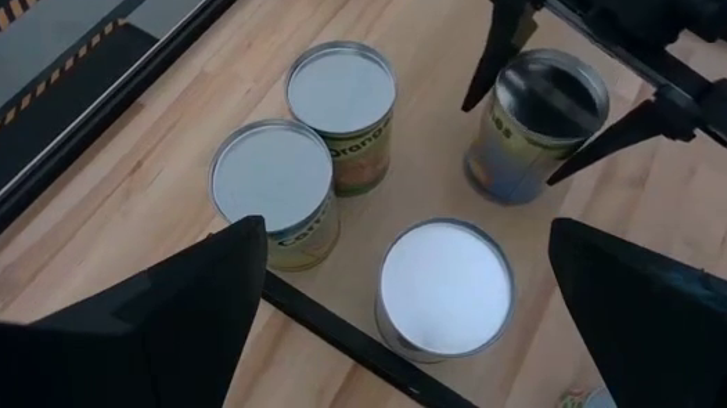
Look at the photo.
Q: To correct an aim that landed on the silver-topped can seen at (546,111) when the small can seen at (339,80) was the target, which way in the image should it move, right or left?
(1) right
(2) left
A: 2
Q: Two claims: the small can seen at (339,80) is to the left of the silver-topped can seen at (546,111), or the small can seen at (339,80) is to the right of the silver-topped can seen at (546,111), from the camera's view. Which direction appears in the false claim: right or left?
(1) right
(2) left
A: 1
